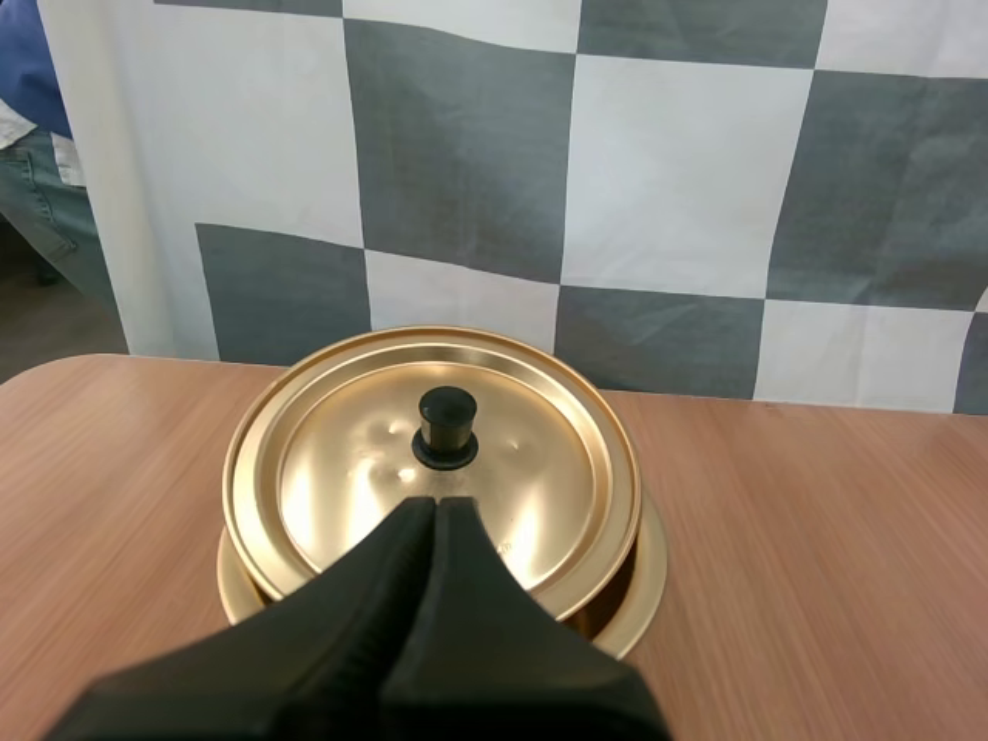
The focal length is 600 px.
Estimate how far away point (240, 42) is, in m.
0.417
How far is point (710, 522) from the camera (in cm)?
33.9
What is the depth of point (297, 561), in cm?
21.3
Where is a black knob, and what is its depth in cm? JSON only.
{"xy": [443, 443], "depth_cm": 23.8}
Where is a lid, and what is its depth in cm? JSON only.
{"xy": [392, 416], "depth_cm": 27.0}
